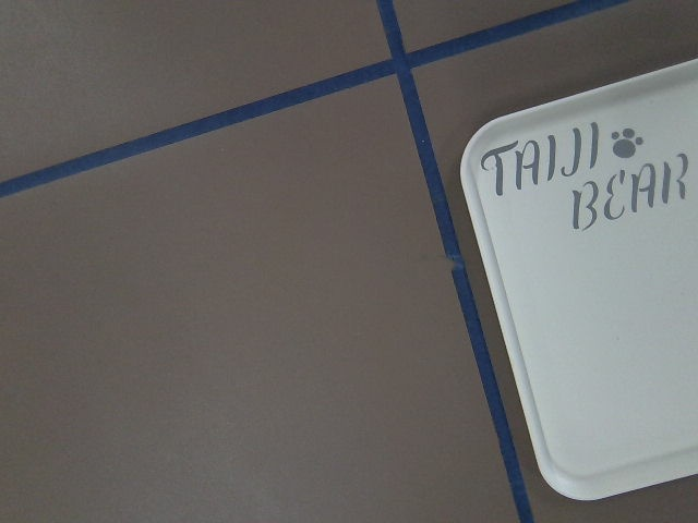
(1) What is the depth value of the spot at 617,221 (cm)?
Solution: 33.4 cm
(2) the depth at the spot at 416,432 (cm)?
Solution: 35.8 cm
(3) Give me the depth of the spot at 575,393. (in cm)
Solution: 34.6 cm
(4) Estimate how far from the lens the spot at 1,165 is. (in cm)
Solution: 35.0 cm
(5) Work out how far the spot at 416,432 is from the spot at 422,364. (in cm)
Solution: 4.9 cm
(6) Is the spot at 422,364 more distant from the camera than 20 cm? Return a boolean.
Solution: true
